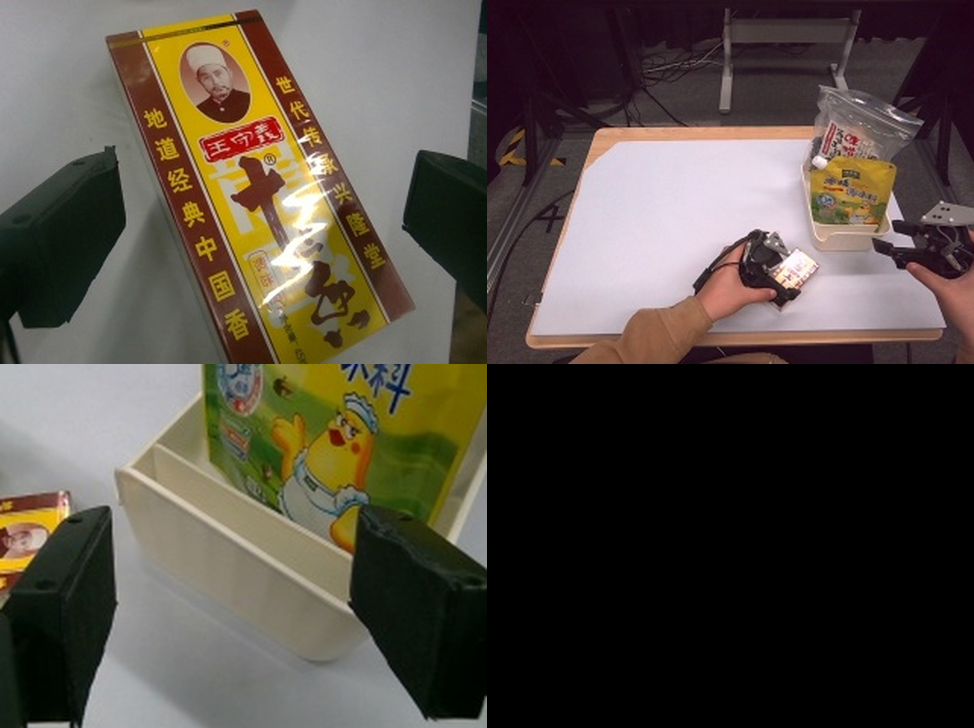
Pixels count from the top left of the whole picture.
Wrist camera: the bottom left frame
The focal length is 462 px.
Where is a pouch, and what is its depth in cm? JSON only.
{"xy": [339, 380], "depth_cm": 16.6}
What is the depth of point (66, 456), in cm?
30.7
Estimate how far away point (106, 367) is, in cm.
35.8
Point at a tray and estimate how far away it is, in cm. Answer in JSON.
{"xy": [244, 559], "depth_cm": 17.2}
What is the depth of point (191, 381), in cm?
34.8
